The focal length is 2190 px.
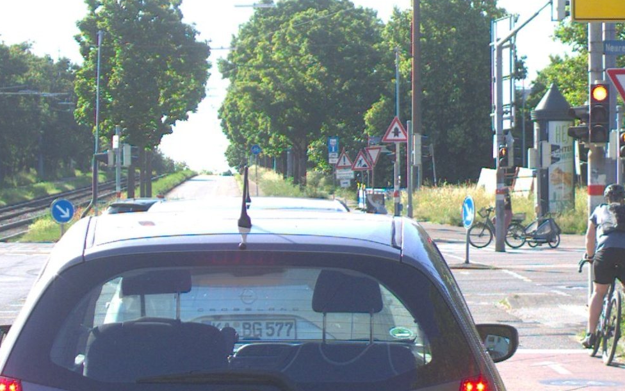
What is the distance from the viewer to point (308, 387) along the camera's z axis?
7.30m

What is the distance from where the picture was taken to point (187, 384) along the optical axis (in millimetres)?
7494

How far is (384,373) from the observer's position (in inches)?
288

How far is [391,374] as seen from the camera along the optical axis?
7299mm

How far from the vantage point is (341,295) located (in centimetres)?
739

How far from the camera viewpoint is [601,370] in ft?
65.3

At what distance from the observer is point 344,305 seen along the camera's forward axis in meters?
7.40

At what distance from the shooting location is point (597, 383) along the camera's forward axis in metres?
18.6
